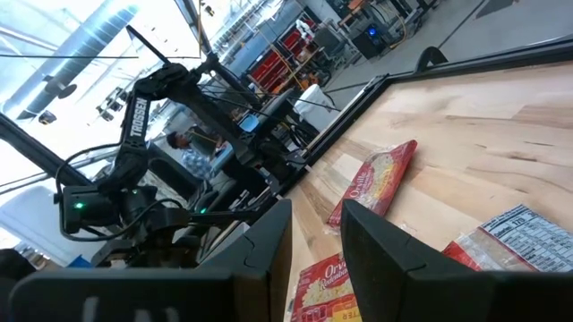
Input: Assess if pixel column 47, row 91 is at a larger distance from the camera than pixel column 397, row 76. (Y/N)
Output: Y
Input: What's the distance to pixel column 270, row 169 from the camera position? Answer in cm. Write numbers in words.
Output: eighty-four centimetres
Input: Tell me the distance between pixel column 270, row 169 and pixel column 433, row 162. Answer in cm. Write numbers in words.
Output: forty-nine centimetres
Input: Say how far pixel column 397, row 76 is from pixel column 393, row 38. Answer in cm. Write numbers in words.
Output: three hundred eighty centimetres
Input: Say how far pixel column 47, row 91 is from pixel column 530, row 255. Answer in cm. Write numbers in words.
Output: five hundred one centimetres
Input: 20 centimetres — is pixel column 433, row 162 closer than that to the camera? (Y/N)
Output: N
